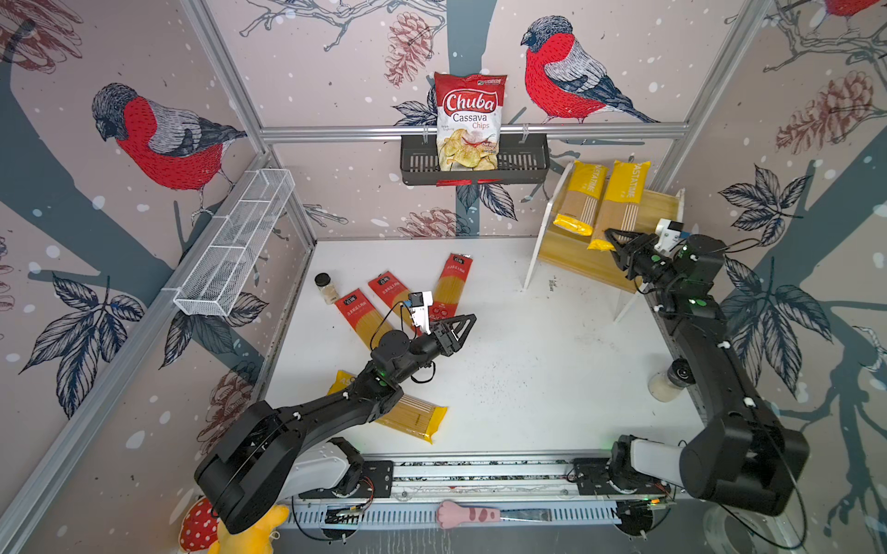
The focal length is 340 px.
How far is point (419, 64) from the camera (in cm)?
85.1
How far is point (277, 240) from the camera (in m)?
1.08
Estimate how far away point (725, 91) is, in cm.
84.9
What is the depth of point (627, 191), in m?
0.81
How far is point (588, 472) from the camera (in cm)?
74.7
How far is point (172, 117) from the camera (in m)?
0.69
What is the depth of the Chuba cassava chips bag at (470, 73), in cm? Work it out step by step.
Physical span: about 18.3 cm
Opposite edges: (434, 71), (506, 75)
Span in the image = sqrt((506 - 434)^2 + (75 - 71)^2) = 72 px
Distance from the camera = focal length * physical span / span in the image = 340 * 18.3 / 72 = 86.4 cm
